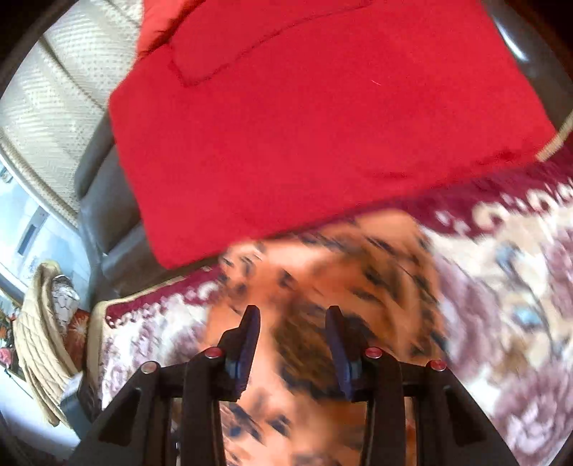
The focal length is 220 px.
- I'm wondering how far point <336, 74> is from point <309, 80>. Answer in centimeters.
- My estimate is 4.1 centimeters.
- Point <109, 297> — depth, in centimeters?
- It's 63.4 centimeters away.
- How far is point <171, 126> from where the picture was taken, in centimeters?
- I'd say 31.0 centimeters.
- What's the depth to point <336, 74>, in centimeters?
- I'd say 23.7 centimeters.
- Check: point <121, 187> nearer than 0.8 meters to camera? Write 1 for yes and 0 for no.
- 1
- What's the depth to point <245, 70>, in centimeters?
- Depth: 25.5 centimeters.
